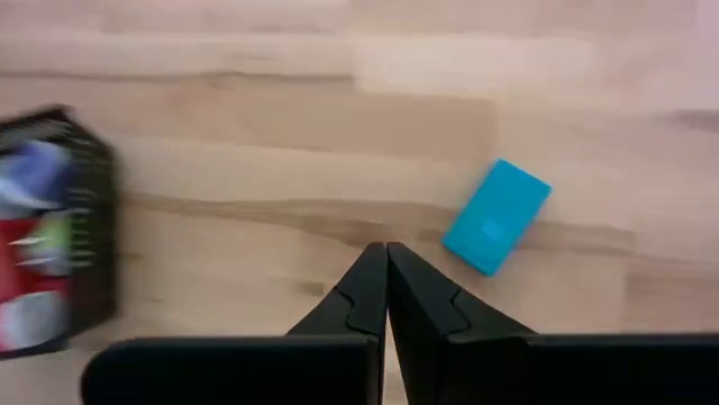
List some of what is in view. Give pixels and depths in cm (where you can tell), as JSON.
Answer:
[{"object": "black mesh tray", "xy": [99, 236]}, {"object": "light-blue rectangle", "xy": [498, 216], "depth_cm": 21.6}]

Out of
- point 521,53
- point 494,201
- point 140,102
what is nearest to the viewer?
point 494,201

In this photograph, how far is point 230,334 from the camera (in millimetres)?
249

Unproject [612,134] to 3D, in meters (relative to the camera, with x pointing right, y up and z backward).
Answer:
(0.157, 0.042, -0.223)

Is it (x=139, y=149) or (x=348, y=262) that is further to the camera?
(x=139, y=149)

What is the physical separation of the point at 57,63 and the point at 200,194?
193 millimetres

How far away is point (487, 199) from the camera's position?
21.9cm

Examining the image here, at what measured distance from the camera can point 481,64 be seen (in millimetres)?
245

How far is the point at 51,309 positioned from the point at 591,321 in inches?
12.77

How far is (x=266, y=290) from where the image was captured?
250mm

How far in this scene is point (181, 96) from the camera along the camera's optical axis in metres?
0.287

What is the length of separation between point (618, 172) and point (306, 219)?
0.651 ft

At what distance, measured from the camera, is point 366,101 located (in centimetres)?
25.7

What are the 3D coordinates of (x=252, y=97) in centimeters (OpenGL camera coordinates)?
(-8.0, 7.9, -27.5)

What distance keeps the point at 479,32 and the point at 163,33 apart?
250 millimetres

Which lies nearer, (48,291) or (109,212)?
(48,291)

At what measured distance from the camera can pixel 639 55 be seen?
0.227 meters

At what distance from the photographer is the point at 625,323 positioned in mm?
207
